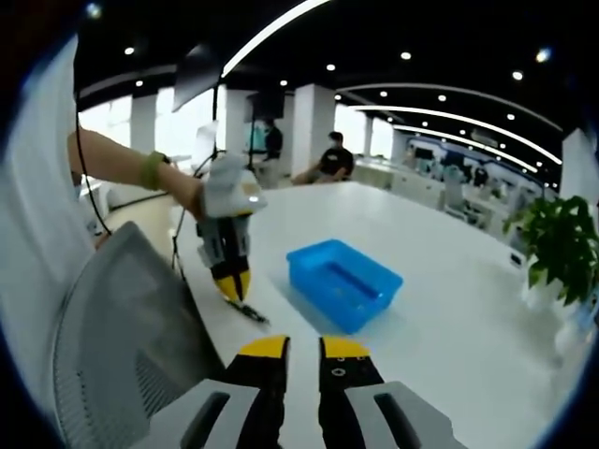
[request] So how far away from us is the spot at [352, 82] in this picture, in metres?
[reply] Approximately 3.192 m.
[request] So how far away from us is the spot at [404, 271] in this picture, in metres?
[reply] Approximately 0.399 m.
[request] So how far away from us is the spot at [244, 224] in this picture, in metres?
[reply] Approximately 0.288 m.
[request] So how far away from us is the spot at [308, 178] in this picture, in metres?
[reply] Approximately 2.488 m.
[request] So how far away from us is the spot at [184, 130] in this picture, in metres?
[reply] Approximately 3.100 m.
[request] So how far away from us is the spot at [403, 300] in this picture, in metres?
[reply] Approximately 0.316 m.
